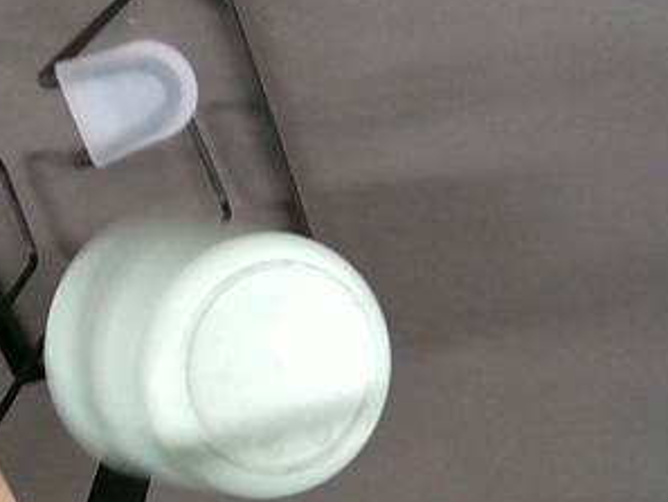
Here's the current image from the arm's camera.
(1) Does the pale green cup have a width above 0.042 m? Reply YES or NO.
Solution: YES.
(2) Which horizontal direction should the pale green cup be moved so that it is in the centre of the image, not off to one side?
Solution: Right.
